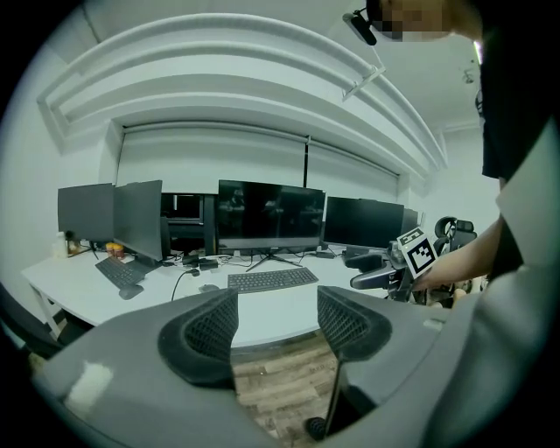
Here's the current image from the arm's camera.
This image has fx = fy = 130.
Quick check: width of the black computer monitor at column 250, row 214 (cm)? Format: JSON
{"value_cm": 35.0}
